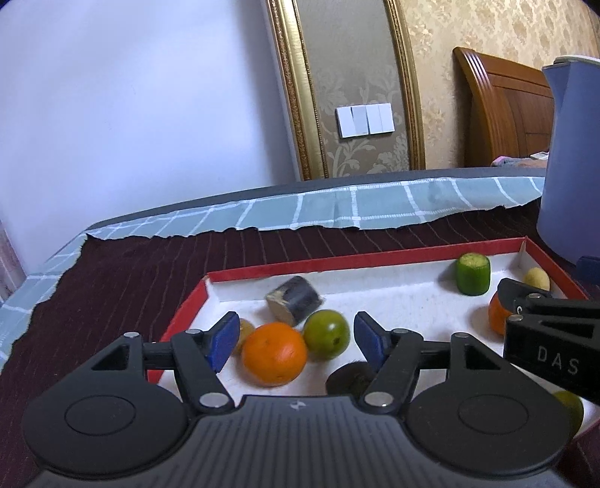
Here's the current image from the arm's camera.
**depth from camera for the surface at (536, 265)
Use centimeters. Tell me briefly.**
Roughly 19.1 centimetres.

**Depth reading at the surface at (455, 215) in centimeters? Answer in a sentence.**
I'd estimate 31.6 centimetres.

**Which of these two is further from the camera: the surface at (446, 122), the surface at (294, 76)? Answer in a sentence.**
The surface at (446, 122) lies farther out.

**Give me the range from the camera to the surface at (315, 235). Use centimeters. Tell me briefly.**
35.0 centimetres or so.

